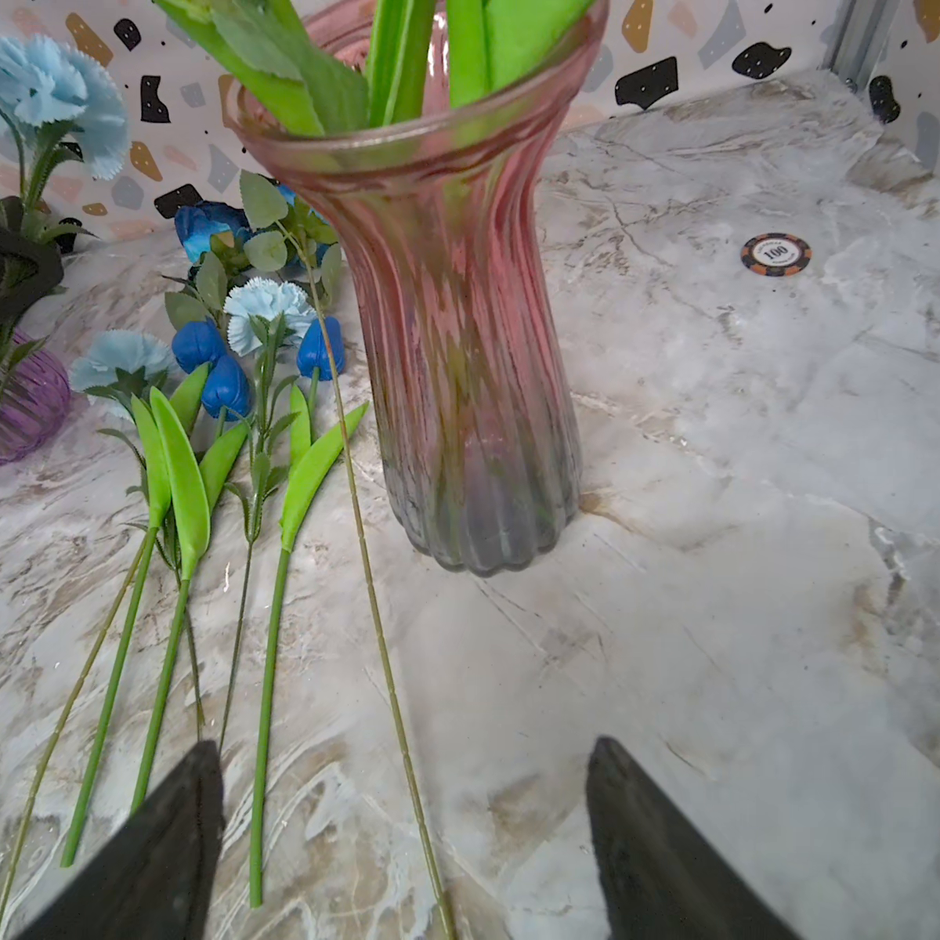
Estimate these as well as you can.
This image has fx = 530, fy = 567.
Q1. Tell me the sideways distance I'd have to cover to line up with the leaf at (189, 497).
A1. left: 0.14 metres

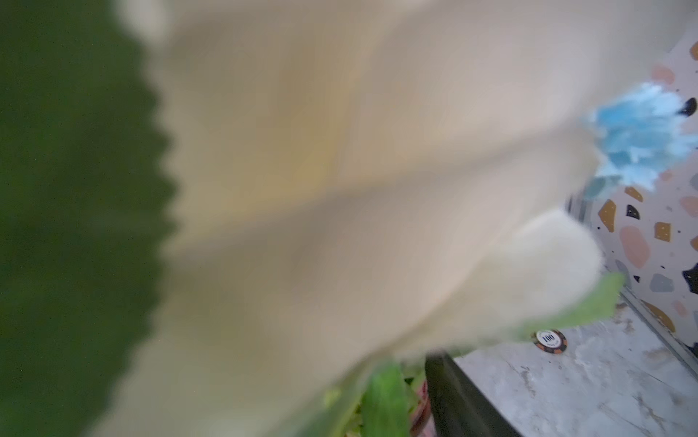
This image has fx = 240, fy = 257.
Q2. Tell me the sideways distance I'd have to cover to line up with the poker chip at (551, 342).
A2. right: 0.29 metres

